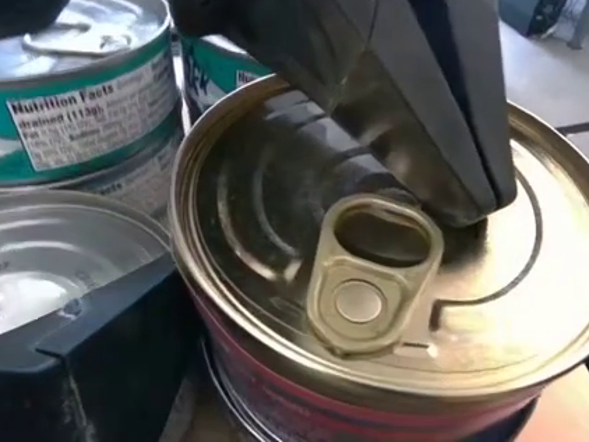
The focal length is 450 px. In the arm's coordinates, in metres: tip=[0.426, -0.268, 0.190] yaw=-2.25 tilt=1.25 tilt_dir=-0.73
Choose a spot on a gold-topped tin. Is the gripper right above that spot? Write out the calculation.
Gold-topped tin: at (392, 261)
Where the gripper would land: (393, 269)
Error right in the picture ≈ -0.005 m
Error up in the picture ≈ -0.017 m
Picture right, in the arm's axes = (cos(yaw), sin(yaw)) = (cos(-2.25), sin(-2.25)) = (-0.628, -0.778)
Picture up, in the arm's axes = (-sin(yaw), cos(yaw)) = (0.778, -0.628)
Move = error right · picture right + error up · picture up = -0.005 · (-0.628, -0.778) + (-0.017) · (0.778, -0.628) = (-0.010, 0.015) m
New position = tip + move = (0.426, -0.268) + (-0.010, 0.015) = (0.416, -0.253) m
Distance to move = √((-0.010)² + 0.015²) = 0.018 m
Lined up (within 0.02 m)? 0.018 < 0.02, so yes
